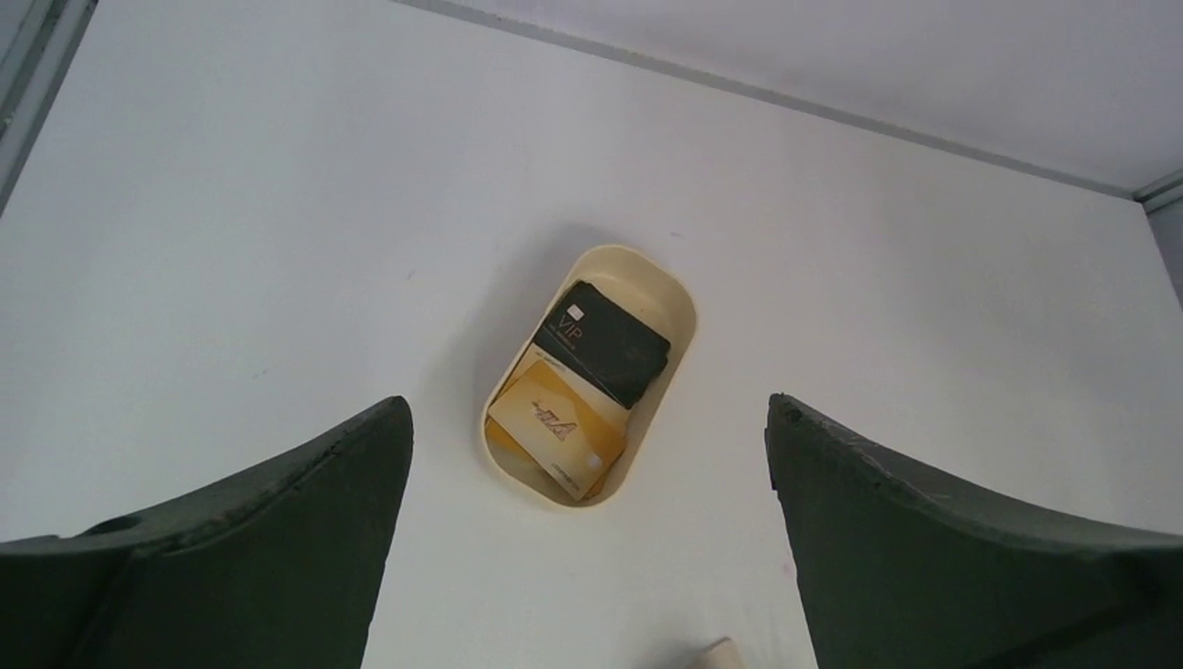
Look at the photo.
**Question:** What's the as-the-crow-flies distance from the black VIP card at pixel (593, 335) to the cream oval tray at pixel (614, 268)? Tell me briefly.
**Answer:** I get 2.2 inches.

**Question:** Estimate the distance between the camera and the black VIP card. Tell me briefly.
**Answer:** About 17.4 inches from the camera.

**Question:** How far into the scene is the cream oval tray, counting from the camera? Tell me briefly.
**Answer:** The camera is 18.1 inches from the cream oval tray.

